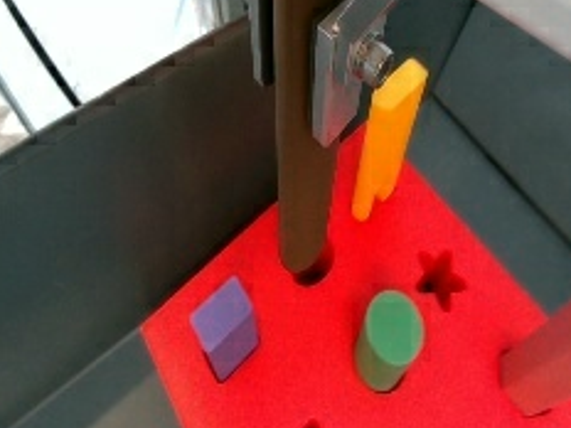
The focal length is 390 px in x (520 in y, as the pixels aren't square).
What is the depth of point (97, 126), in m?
0.24
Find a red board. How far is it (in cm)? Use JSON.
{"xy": [451, 414], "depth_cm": 24.3}
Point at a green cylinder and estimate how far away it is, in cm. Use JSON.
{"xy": [390, 340], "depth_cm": 21.5}
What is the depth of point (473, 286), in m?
0.28
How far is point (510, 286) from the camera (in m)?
0.28
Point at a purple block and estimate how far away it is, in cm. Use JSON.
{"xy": [225, 328], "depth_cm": 21.9}
